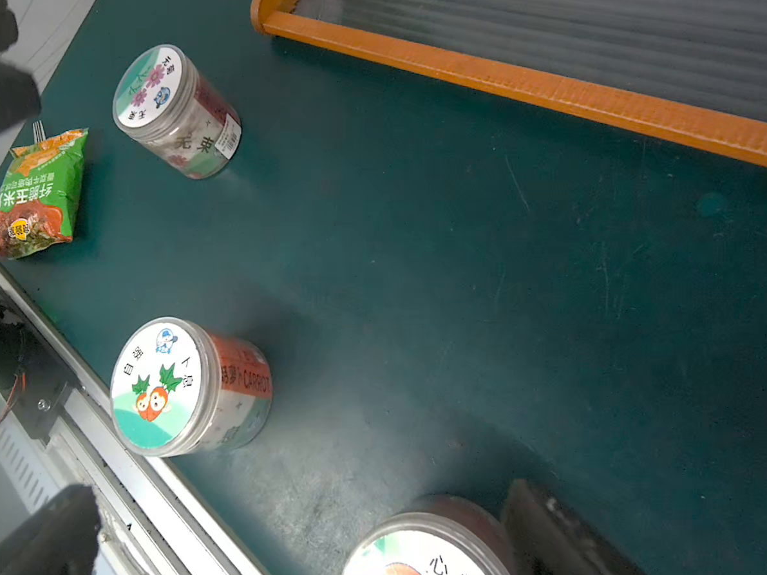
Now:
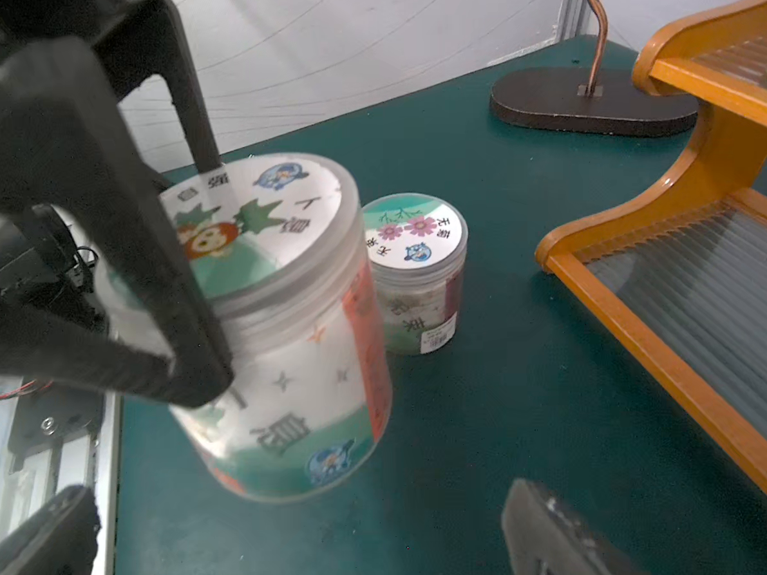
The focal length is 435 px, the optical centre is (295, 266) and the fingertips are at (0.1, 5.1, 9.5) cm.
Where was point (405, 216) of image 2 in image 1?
[143, 78]
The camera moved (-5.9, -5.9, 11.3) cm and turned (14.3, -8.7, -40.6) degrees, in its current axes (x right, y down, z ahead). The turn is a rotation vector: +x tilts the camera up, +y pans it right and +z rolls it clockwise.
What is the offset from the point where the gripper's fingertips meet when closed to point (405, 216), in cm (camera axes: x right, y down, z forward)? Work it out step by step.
Same point in image 1: (143, 78)
Lens distortion: small, but non-square pixels can throw off triangulation
Estimated depth ≈ 32.5 cm
Right of the camera ≈ 8.2 cm
Down from the camera ≈ -3.5 cm
Offset = (right, down, depth) − fingertips = (8.2, -3.5, 32.5) − (0.1, 5.1, 9.5) = (8.1, -8.6, 23.0) cm
Between the fingers? no
